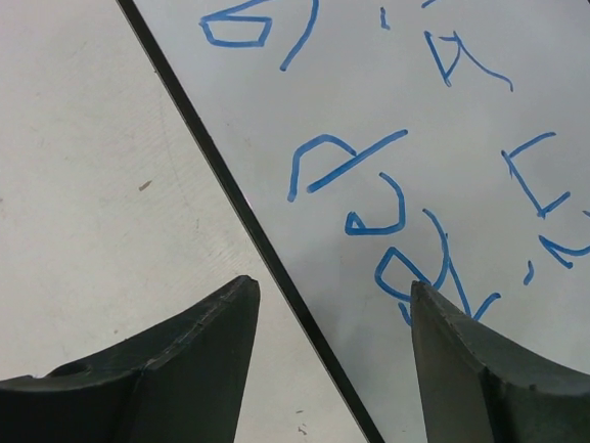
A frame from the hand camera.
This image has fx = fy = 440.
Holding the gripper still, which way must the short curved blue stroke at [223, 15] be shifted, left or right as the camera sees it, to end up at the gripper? right
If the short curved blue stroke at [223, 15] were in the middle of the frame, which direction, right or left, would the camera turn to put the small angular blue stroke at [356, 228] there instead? right
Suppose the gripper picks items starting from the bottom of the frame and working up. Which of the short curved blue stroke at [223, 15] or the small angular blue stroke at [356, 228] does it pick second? the short curved blue stroke
